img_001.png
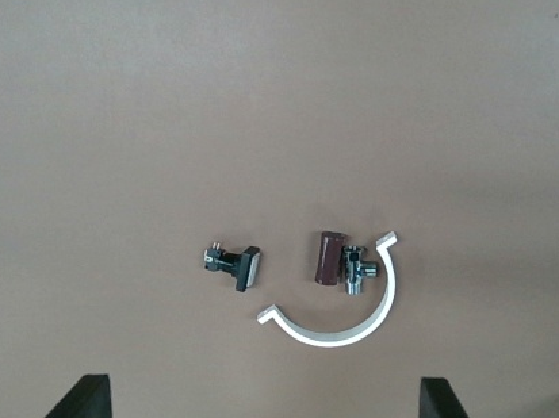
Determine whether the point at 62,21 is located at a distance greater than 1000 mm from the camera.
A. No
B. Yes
A
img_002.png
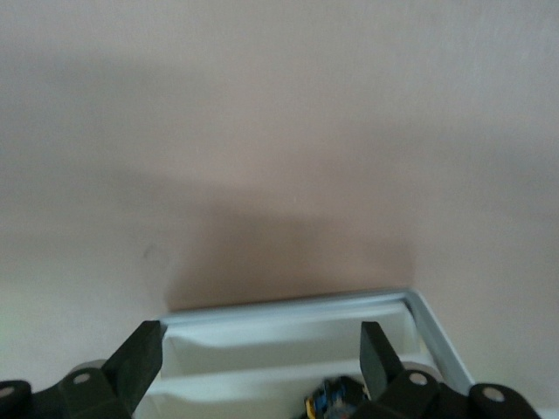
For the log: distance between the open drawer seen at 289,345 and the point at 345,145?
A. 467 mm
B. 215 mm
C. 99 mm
B
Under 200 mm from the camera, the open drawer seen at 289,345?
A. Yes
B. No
B
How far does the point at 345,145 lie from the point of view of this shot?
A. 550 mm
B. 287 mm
B
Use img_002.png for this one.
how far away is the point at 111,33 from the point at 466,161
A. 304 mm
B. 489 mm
A
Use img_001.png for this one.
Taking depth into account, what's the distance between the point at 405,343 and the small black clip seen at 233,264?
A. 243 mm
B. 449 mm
A
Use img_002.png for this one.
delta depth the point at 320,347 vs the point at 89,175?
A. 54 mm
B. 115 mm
A
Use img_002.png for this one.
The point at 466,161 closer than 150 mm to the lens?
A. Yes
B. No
B
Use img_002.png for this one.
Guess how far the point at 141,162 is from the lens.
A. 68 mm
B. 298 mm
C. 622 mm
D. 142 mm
B
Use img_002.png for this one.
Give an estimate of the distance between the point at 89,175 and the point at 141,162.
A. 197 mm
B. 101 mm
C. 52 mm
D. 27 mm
C
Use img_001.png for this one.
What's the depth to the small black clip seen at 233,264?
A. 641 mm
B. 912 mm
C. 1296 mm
A
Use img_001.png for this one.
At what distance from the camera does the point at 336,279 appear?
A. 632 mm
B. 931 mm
A
